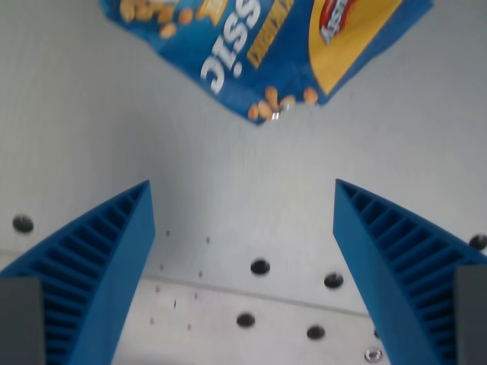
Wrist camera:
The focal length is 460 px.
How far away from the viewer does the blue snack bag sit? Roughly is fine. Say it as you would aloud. three hundred twenty-four millimetres
